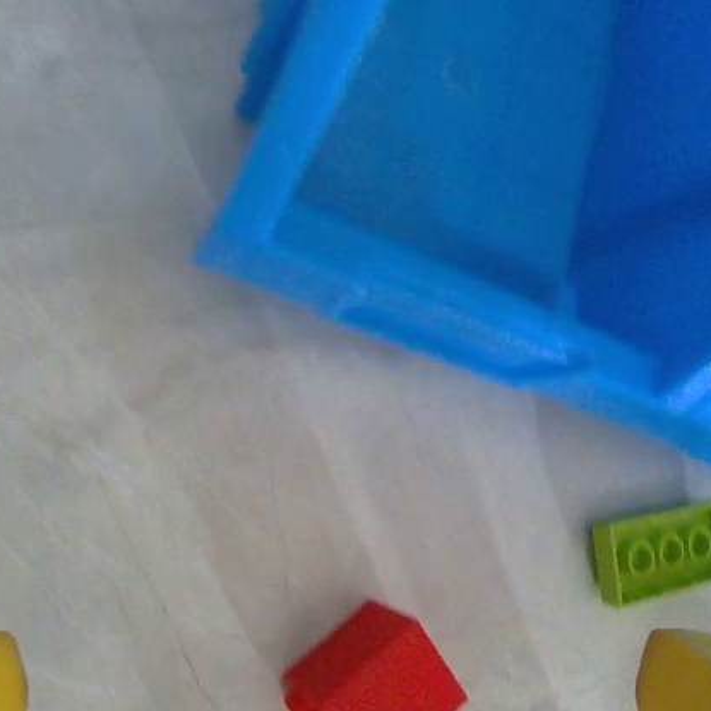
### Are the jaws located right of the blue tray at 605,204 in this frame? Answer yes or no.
No.

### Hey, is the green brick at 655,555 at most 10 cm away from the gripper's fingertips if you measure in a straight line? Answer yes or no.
No.

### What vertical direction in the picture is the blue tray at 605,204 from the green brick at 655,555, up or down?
Up.

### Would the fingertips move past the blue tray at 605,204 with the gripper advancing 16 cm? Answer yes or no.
No.

